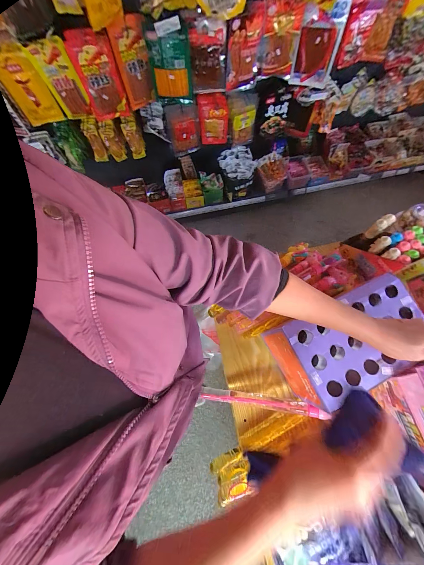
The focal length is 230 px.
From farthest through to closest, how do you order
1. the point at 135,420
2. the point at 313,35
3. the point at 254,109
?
the point at 254,109
the point at 313,35
the point at 135,420

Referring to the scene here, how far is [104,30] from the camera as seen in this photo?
926 mm

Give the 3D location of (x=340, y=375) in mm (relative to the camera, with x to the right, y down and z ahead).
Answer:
(228, 164, 412)

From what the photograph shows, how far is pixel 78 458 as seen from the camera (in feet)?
0.549

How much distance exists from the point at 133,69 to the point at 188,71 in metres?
0.264

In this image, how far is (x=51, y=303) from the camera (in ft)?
0.521

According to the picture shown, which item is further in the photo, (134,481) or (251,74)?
(251,74)

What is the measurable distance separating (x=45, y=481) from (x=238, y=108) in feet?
5.049

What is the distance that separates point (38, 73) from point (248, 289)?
138.4 centimetres

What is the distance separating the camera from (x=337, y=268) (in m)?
0.602

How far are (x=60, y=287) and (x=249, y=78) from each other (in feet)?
4.559

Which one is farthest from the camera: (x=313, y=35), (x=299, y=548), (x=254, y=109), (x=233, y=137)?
(x=233, y=137)

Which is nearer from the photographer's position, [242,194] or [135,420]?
[135,420]

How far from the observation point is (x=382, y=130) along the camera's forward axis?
5.109 feet

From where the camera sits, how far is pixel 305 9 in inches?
37.38

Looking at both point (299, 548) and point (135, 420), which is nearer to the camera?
point (135, 420)

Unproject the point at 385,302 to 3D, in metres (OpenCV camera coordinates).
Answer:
(0.340, 0.038, 0.455)

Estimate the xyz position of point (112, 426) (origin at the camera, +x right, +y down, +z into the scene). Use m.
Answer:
(-0.085, 0.122, 0.198)

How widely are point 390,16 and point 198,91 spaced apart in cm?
84.7

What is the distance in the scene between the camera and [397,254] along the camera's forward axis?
0.518m

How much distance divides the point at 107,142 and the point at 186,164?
534mm

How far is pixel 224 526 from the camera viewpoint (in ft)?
0.831

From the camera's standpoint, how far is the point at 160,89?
45.86 inches
